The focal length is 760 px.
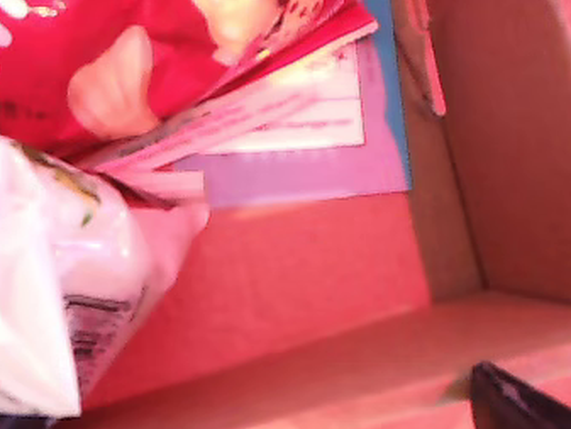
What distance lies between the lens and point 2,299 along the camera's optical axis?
9.8 cm

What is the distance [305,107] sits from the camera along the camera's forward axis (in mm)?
199

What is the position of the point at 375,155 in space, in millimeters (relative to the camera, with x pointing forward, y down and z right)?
(202, -15, 23)

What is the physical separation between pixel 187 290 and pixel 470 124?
8.2 cm

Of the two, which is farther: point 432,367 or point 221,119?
point 221,119

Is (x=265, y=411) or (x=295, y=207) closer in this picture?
(x=265, y=411)

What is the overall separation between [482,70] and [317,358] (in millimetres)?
77

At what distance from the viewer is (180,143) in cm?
19.1

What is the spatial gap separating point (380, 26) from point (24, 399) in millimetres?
138

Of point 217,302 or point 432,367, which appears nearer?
point 432,367

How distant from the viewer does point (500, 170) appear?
18.5cm

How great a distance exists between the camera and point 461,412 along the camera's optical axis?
0.21 metres

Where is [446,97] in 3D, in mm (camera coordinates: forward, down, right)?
(203, -30, 41)

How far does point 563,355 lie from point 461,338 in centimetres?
2.3

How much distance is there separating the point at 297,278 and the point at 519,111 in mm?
67

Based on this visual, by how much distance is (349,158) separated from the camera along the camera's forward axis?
0.20 m

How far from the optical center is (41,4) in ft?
0.47

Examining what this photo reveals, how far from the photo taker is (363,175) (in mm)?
201

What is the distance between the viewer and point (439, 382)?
0.14 m

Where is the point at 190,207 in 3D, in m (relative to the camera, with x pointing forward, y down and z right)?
(0.190, -0.002, -0.024)

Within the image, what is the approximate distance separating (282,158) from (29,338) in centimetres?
10.8
